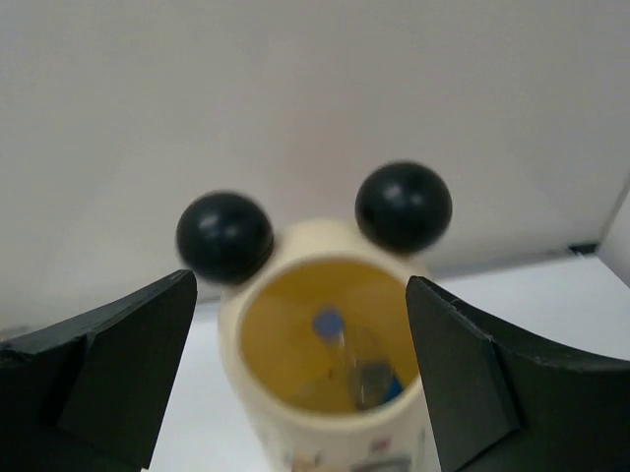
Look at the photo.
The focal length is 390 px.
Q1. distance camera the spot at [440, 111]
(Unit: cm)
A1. 53.1

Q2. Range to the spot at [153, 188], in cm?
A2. 56.4

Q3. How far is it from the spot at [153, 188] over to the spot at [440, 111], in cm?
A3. 42.4

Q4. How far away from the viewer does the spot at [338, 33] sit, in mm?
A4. 455

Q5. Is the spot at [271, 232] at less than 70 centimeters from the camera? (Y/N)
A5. Y

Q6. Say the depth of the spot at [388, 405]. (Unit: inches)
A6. 11.2

